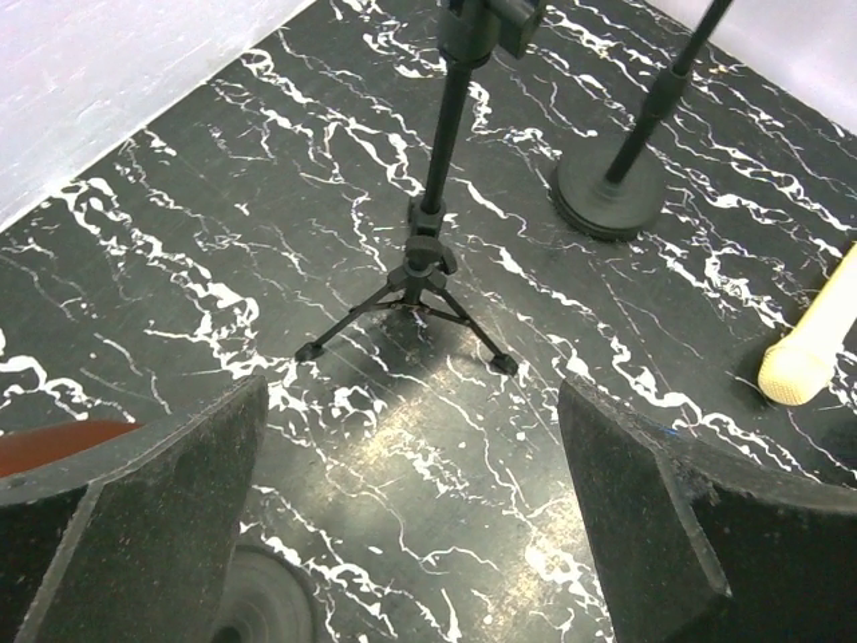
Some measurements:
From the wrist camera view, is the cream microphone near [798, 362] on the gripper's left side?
no
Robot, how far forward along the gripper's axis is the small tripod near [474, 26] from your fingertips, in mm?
109 mm
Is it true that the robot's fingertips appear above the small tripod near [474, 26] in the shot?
no
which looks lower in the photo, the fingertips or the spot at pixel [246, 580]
the spot at pixel [246, 580]
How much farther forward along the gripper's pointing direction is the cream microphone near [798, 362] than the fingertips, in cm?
16.8 cm
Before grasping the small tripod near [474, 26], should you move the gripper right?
yes
